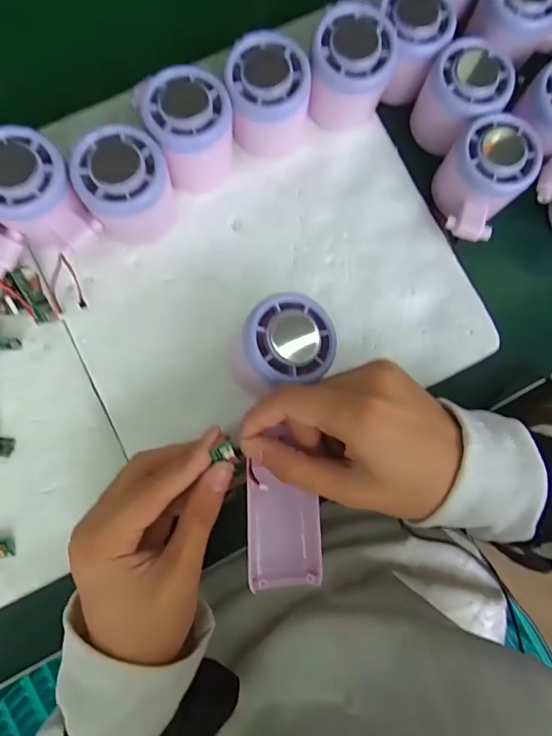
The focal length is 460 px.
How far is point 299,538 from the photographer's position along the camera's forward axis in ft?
0.898

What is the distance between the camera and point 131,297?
1.051ft

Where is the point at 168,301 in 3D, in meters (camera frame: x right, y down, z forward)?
(-0.075, -0.046, 0.321)

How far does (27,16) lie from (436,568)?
923 millimetres

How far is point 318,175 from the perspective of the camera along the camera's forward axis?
0.339 meters

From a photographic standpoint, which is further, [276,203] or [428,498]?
[276,203]

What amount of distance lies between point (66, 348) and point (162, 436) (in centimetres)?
8.9

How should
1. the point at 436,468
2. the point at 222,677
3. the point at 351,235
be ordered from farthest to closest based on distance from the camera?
the point at 351,235 → the point at 222,677 → the point at 436,468

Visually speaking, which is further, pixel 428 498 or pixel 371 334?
pixel 371 334

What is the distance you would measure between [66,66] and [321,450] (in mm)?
817

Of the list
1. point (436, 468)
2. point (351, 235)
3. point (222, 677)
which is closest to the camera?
point (436, 468)

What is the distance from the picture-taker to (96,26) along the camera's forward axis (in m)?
0.738

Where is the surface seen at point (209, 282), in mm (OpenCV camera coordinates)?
(-47, -60, 323)

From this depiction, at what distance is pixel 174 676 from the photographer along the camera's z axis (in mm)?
246

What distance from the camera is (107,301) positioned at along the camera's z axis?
31.9 centimetres

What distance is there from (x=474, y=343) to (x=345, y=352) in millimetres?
94

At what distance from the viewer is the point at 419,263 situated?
33.5 cm

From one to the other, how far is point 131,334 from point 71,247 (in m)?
0.067

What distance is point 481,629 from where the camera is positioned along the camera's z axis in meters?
0.400

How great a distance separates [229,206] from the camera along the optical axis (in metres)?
0.333

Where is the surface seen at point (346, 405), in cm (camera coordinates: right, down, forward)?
(3.5, 1.8, 22.7)

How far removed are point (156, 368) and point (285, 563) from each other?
0.501 ft

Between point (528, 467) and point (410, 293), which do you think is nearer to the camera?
point (528, 467)
